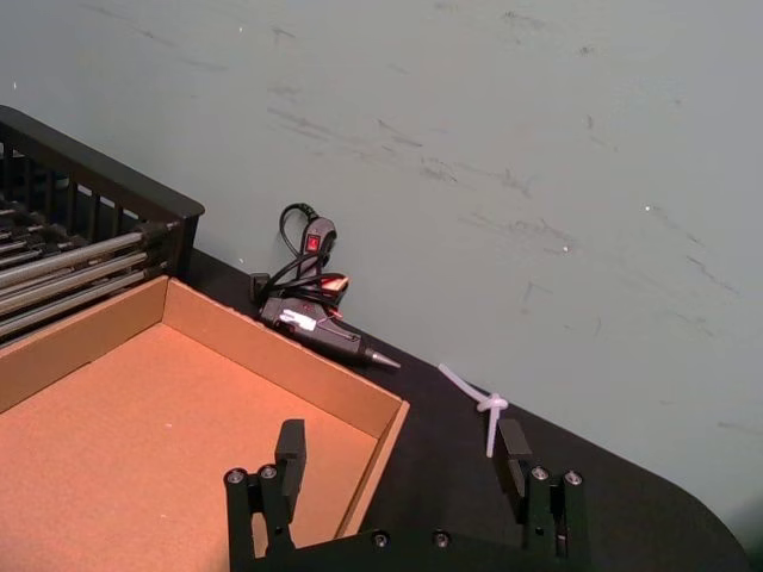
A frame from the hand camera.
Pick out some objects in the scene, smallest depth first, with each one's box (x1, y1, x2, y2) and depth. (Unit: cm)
- cardboard box: [0, 278, 408, 572], 27.2 cm
- black rack with metal rods: [0, 106, 204, 343], 38.3 cm
- white plastic zip tie: [438, 363, 508, 458], 38.6 cm
- black soldering iron: [249, 203, 401, 368], 38.9 cm

